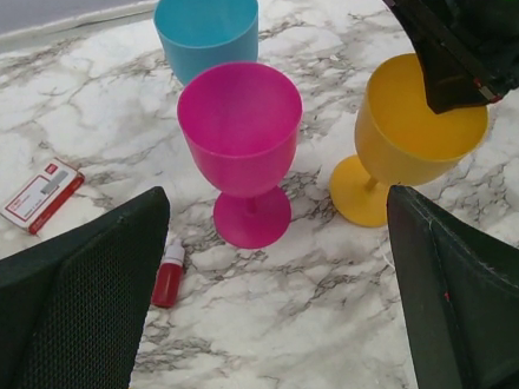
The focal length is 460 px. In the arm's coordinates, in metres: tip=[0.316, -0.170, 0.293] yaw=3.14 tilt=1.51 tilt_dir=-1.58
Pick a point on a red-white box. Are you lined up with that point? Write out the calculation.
Red-white box: pixel (41, 196)
Going straight down, the gripper lands at: (276, 364)
Offset right in the picture ≈ -0.224 m
Offset up in the picture ≈ 0.142 m
Picture right, in the arm's axes = (cos(yaw), sin(yaw)) = (cos(3.14), sin(3.14)) = (-1.000, 0.002)
Picture up, in the arm's axes = (-sin(yaw), cos(yaw)) = (-0.002, -1.000)
Move = offset right × picture right + offset up × picture up = -0.224 × (-1.000, 0.002) + 0.142 × (-0.002, -1.000) = (0.224, -0.142) m
Target = tip + move = (0.316, -0.170) + (0.224, -0.142) = (0.540, -0.312) m
Length of the move = √(0.224² + (-0.142)²) = 0.265 m
Lined up (within 0.02 m)? 0.265 ≥ 0.02, so no
